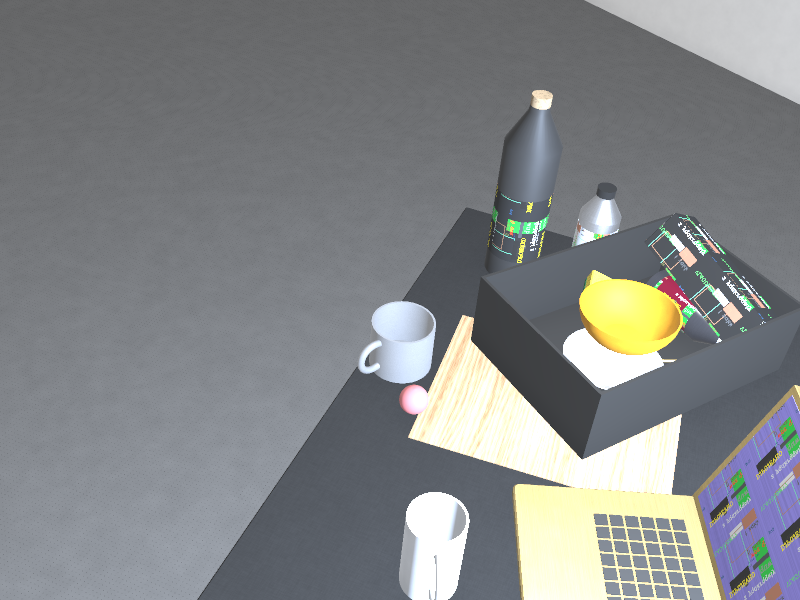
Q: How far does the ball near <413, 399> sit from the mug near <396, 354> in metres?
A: 0.07
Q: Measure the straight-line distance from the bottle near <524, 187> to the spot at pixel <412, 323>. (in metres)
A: 0.27
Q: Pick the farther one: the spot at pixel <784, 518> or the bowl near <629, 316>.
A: bowl near <629, 316>
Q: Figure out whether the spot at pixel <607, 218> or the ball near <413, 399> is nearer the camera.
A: ball near <413, 399>
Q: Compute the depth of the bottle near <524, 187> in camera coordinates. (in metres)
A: 1.35
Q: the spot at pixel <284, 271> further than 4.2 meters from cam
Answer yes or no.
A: No.
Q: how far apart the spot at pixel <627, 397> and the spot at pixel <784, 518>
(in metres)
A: 0.25
